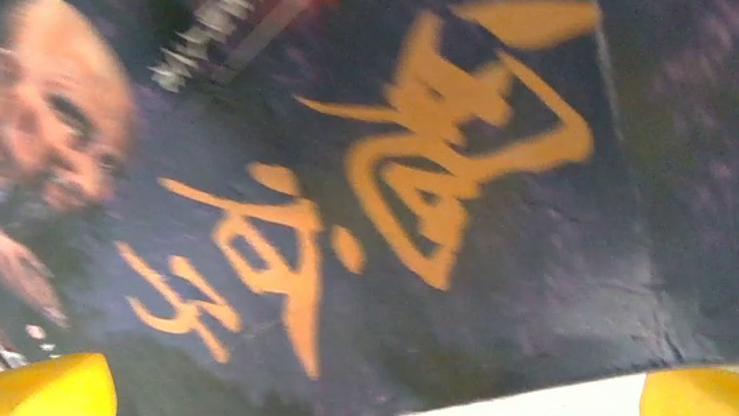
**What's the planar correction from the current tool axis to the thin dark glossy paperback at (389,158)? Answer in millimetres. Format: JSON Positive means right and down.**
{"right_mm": 2, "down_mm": -40}

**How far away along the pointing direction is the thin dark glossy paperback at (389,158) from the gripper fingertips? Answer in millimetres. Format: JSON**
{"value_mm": 7}

